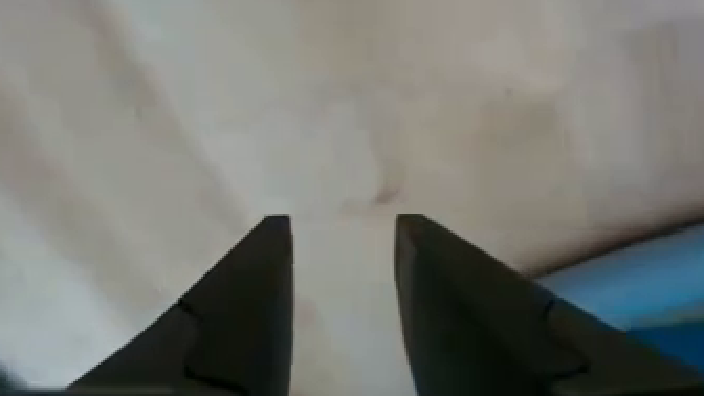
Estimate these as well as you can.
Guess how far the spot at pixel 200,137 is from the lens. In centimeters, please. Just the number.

17.9

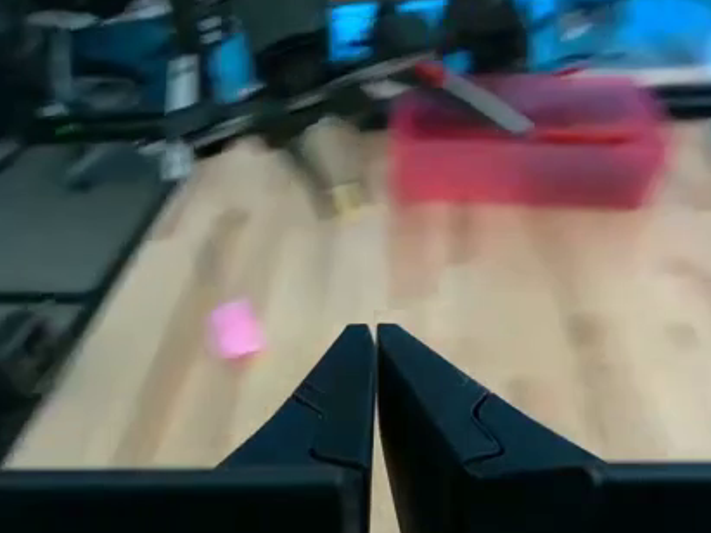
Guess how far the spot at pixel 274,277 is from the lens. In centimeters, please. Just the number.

48.1

